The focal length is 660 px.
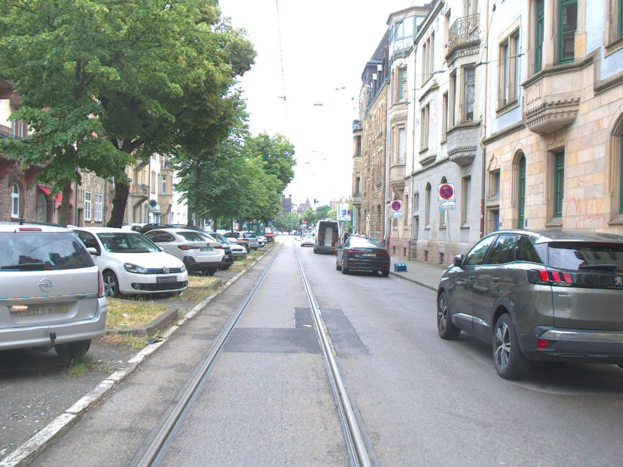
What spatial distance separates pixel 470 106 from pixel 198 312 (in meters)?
16.8

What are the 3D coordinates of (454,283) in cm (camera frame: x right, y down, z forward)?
(208, 70, 967)

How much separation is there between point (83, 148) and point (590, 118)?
1129cm

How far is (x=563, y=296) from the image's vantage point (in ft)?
22.0

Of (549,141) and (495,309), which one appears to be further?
(549,141)

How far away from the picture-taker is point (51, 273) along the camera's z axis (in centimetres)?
651

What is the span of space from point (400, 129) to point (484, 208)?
17790 mm

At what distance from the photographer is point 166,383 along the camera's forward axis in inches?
258

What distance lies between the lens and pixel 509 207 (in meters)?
21.0

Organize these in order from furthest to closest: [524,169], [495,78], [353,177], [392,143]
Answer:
1. [353,177]
2. [392,143]
3. [495,78]
4. [524,169]

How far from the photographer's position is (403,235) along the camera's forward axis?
132 feet

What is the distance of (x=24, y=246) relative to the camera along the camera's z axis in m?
6.47

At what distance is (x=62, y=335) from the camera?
6.51m

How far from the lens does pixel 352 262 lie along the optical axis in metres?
25.5

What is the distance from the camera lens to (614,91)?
14.3 meters

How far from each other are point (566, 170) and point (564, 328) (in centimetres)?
1189

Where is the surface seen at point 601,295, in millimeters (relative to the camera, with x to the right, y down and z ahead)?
(2711, 557, 6235)

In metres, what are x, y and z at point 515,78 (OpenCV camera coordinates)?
(6.56, -4.74, 21.36)

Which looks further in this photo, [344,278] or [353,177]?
[353,177]

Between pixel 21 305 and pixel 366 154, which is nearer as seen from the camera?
pixel 21 305

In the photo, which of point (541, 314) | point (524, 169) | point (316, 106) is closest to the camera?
point (541, 314)

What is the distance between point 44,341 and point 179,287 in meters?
7.79

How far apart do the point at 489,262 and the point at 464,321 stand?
105 cm
